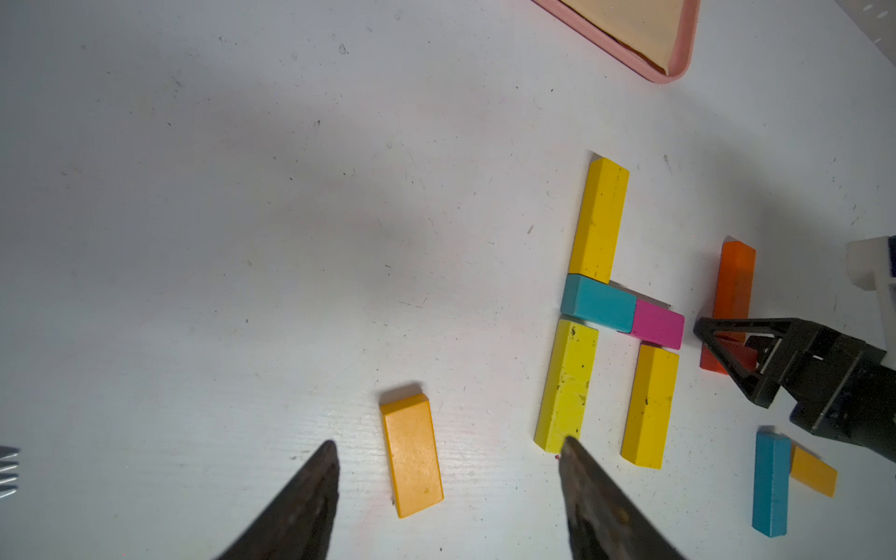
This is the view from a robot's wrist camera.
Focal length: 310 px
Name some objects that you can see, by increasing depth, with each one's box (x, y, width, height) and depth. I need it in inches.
- yellow block: [380, 393, 64, 125]; 7.3 in
- yellow block: [534, 319, 64, 135]; 8.9 in
- teal block: [560, 274, 77, 59]; 9.2 in
- yellow block: [569, 158, 61, 125]; 9.4 in
- yellow block: [621, 344, 58, 125]; 9.9 in
- magenta block: [630, 300, 55, 50]; 10.2 in
- pink tray: [533, 0, 167, 84]; 11.0 in

